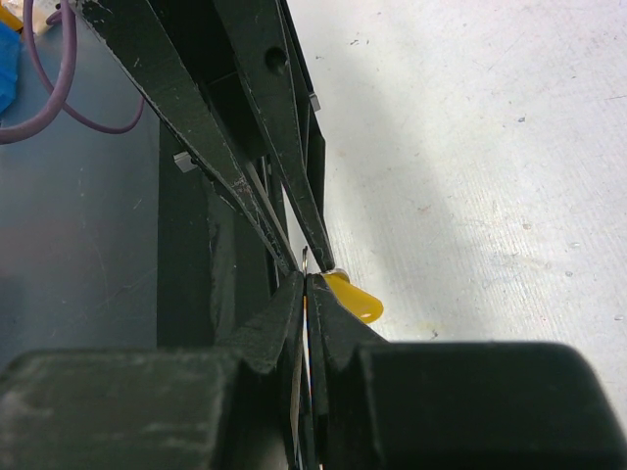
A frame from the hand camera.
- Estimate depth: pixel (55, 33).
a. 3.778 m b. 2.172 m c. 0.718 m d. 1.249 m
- c
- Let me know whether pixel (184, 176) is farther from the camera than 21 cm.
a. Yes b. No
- a
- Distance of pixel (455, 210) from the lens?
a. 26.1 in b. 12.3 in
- b
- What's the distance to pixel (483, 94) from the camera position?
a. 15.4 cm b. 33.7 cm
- b
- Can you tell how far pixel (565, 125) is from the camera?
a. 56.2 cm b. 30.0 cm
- b
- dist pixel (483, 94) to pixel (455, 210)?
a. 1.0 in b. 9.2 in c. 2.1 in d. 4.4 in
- d
